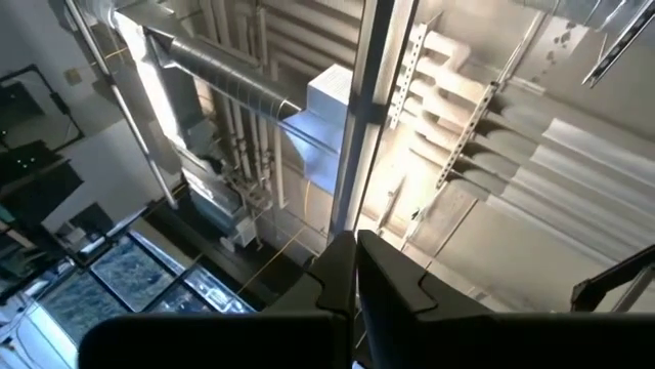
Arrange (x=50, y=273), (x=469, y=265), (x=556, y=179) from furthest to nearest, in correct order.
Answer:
(x=50, y=273), (x=469, y=265), (x=556, y=179)

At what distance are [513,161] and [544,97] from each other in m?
0.371

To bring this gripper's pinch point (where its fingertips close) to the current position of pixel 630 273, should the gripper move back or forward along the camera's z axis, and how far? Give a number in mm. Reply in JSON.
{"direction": "forward", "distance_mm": 687}

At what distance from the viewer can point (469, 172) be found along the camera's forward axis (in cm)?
195.1

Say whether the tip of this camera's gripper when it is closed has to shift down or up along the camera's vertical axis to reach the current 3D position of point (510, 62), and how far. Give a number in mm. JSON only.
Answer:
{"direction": "up", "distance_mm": 594}

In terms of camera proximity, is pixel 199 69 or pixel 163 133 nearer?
pixel 199 69

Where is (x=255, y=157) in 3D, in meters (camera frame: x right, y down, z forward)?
(-0.714, -0.293, 3.203)

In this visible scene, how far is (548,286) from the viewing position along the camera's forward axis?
2.056 m

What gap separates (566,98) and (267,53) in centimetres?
186.2

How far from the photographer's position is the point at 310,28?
2070 millimetres

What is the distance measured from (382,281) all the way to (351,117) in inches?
68.05

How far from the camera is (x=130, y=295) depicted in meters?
3.715

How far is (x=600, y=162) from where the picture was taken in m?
1.549

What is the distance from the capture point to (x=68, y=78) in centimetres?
317.7

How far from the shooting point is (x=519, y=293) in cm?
220.8

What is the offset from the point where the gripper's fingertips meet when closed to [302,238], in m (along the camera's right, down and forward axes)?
(-0.294, 0.511, 3.383)

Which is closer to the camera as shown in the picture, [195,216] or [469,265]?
[469,265]

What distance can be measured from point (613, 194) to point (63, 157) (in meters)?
4.505

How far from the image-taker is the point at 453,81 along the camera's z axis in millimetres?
1681

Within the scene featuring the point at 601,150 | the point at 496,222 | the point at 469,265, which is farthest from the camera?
the point at 469,265

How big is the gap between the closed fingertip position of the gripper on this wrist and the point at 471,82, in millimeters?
1776

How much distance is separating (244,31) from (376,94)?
1350 millimetres

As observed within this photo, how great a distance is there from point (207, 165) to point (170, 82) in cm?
95.0

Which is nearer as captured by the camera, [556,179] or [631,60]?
[631,60]

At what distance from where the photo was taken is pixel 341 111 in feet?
6.292

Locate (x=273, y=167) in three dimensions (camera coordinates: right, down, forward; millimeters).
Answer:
(-522, -189, 3115)

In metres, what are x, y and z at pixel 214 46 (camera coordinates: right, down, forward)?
(-0.847, -1.038, 2.429)
